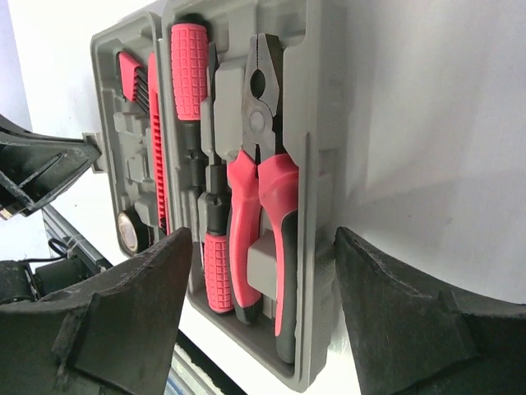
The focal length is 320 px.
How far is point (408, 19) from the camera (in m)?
0.120
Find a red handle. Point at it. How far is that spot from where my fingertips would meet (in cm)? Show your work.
Where the fingertips would meet: at (261, 233), depth ≈ 14.9 cm
Red handle: at (189, 36), depth ≈ 18.4 cm
Forward = object depth − fingertip depth = 18.4 − 14.9 = 3.5 cm
Right of the fingertips ≈ -4.2 cm
Down from the fingertips ≈ -10.9 cm
Distance = √(forward² + right² + down²) = √(3.5² + (-4.2)² + (-10.9)²) = 12.2 cm
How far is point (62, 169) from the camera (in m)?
0.311
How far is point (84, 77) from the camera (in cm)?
38.0
